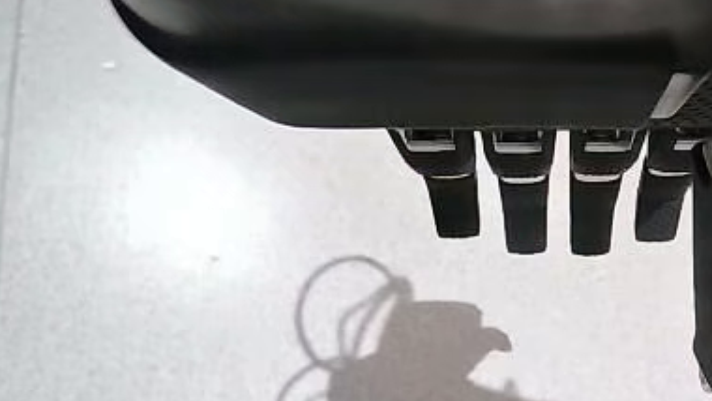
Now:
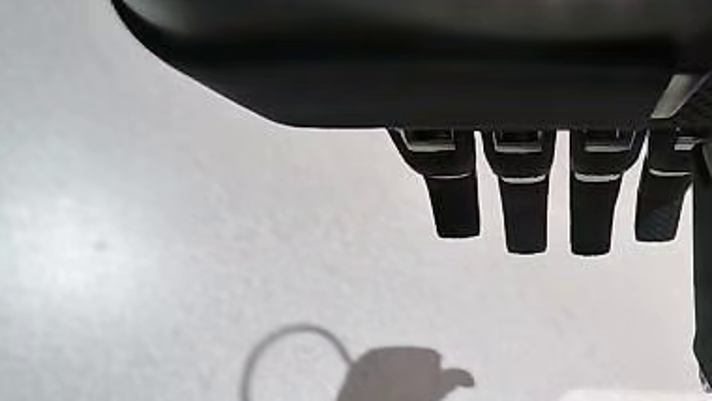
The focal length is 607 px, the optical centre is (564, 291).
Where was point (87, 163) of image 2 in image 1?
[199, 176]
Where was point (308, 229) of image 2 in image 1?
[413, 275]
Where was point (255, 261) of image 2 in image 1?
[353, 304]
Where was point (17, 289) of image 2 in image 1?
[106, 305]
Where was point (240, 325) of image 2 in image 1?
[326, 375]
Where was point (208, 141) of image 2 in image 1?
[325, 165]
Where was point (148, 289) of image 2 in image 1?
[238, 322]
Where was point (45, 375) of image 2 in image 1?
out of view
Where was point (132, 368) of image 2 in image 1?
out of view
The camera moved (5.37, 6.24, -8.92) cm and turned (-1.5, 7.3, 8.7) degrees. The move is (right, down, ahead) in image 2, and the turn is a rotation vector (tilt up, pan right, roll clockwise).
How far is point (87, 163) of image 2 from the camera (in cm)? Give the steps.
In image 1: (199, 176)
Lens distortion: small
With the camera's turn undone = (199, 176) rotated by (1.5, -7.3, -8.7) degrees = (66, 216)
Shift in y = 216 - 163 = 53 px
Pixels from centre = 216 - 291 = -75 px
Depth = (focal length * move down - pixels from centre * move ahead) / shift = (607 * 6.24 - (-75) * (-8.92)) / 53 = (3787.68 - 669) / 53 = 3118.68 / 53 = 58.8 cm
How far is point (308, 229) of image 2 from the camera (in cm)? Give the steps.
In image 1: (413, 275)
Lens distortion: small
With the camera's turn undone = (413, 275) rotated by (1.5, -7.3, -8.7) degrees = (326, 288)
Shift in y = 288 - 229 = 59 px
Pixels from centre = 288 - 291 = -3 px
Depth = (focal length * move down - pixels from centre * move ahead) / shift = (607 * 6.24 - (-3) * (-8.92)) / 59 = (3787.68 - 26.76) / 59 = 3760.92 / 59 = 63.7 cm
